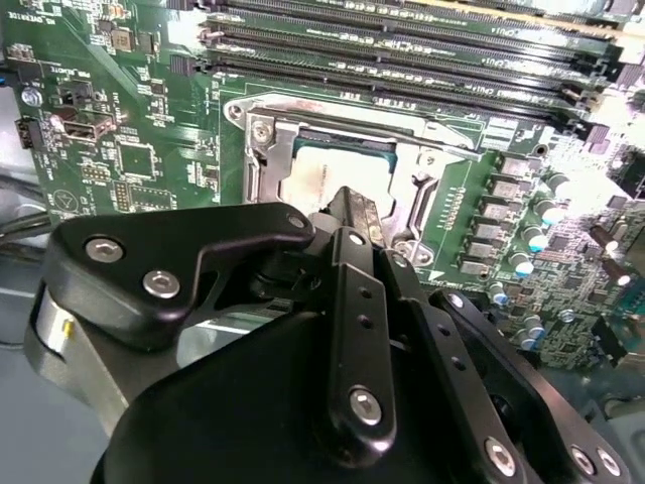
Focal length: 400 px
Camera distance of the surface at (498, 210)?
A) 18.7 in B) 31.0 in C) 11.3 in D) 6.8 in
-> D)
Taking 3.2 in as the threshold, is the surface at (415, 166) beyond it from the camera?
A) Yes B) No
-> A)
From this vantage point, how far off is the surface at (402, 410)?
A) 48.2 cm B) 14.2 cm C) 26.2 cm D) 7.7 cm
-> D)
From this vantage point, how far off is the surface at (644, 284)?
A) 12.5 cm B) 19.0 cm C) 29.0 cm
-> B)
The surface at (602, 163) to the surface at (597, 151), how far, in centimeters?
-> 0.7 cm
